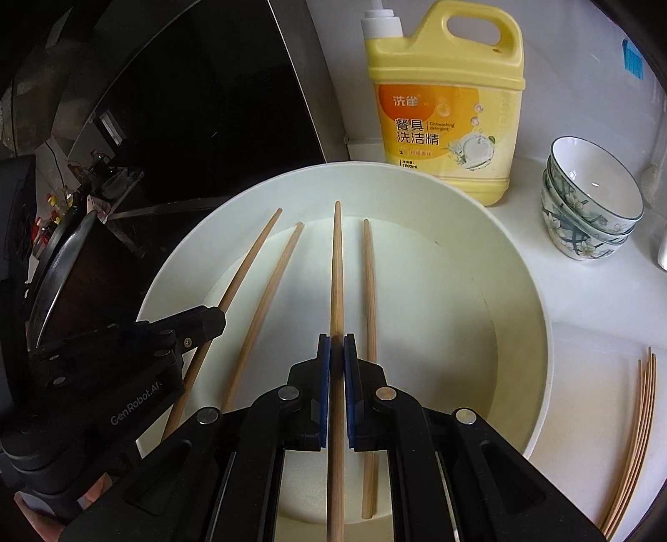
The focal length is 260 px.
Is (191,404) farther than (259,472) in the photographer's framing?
Yes

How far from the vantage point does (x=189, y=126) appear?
253 mm

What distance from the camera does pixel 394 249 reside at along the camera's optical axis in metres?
0.213

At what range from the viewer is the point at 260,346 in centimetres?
19.4

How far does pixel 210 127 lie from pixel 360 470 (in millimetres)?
380

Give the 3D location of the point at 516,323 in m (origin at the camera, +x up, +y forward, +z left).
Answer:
(-0.024, 0.127, -0.110)

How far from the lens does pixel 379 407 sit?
0.071 m

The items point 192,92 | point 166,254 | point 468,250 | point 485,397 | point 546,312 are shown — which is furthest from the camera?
point 166,254

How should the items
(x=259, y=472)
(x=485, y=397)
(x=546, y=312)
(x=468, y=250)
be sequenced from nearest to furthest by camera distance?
(x=259, y=472), (x=546, y=312), (x=485, y=397), (x=468, y=250)

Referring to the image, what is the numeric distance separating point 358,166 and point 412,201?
2.10 inches

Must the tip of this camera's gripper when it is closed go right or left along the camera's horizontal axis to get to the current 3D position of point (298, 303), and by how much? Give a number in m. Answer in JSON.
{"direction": "left", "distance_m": 0.031}

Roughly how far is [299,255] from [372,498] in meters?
0.205

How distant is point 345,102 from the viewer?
26.4 cm

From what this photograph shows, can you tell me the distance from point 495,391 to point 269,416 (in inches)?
5.78

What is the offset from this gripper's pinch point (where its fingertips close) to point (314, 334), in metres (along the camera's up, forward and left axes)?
(-0.001, 0.061, 0.016)

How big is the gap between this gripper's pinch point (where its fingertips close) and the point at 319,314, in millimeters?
71

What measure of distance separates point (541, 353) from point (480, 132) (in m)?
0.183

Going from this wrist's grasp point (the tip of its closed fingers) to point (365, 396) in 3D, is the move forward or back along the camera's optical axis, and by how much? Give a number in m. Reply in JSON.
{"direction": "back", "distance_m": 0.051}

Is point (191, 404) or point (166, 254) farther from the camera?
point (166, 254)

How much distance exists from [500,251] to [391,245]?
98 millimetres

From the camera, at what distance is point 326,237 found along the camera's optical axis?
0.782ft

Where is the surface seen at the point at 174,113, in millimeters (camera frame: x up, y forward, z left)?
(230, 236, 216)

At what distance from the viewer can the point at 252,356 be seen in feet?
0.626

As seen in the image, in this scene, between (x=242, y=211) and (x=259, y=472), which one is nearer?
(x=259, y=472)

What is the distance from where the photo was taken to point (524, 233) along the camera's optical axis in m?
0.218

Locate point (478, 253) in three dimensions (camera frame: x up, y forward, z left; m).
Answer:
(0.022, 0.162, -0.102)

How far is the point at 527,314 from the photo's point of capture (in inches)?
4.55
